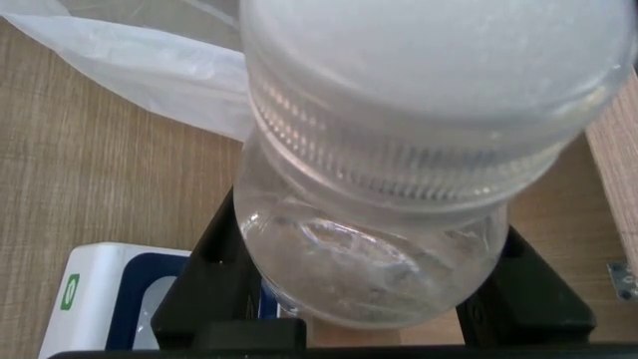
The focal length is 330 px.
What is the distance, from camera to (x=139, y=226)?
0.688 feet

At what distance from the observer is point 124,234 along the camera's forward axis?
203 mm

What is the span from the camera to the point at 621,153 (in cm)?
14.4

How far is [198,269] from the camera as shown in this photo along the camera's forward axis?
0.078 m

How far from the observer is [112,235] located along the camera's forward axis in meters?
0.198

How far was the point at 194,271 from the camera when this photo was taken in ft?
0.255

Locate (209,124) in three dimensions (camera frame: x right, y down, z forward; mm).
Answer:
(-84, -42, 254)

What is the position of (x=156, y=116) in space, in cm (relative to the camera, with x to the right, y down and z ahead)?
(-11.9, -4.6, 23.9)

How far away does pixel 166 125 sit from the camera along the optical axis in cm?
24.3

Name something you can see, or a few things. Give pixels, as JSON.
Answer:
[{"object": "clear bottle", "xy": [379, 248]}]

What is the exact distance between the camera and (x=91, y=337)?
13.9cm
